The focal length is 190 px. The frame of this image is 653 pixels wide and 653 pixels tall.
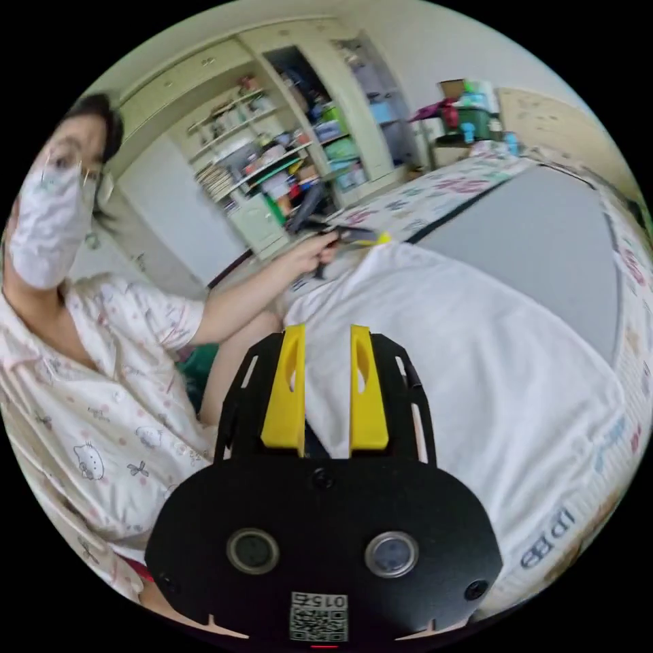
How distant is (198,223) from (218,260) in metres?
1.209

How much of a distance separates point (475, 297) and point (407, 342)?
0.747ft

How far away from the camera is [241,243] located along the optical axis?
4719mm

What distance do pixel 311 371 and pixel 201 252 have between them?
18.499 feet

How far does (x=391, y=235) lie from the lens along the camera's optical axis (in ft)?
2.664

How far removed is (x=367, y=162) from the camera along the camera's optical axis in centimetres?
339.1

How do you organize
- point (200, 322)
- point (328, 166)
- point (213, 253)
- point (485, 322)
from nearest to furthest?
point (485, 322) → point (200, 322) → point (328, 166) → point (213, 253)

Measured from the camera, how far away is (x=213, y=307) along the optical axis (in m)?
0.629

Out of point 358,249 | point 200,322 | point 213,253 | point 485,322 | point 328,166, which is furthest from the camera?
point 213,253

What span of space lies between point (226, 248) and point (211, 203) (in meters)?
1.321

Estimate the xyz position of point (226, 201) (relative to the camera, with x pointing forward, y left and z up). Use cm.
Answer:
(336.4, 224.2, 292.9)

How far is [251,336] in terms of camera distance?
2.413ft

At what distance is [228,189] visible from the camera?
297.5cm

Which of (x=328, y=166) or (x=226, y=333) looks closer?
(x=226, y=333)

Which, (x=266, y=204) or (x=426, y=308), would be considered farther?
(x=266, y=204)

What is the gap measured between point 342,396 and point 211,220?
559.5 cm

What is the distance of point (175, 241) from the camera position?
3.865 metres

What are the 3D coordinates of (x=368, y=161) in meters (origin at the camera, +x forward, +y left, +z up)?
(3.381, -0.976, 4.004)

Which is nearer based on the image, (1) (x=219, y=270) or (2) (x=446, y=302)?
(2) (x=446, y=302)

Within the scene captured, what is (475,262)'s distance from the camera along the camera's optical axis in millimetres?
474

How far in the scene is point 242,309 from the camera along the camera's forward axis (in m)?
0.658

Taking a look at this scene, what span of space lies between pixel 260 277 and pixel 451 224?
2.697 ft

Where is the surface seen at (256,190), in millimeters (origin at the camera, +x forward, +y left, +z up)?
(3538, 1617, 3259)
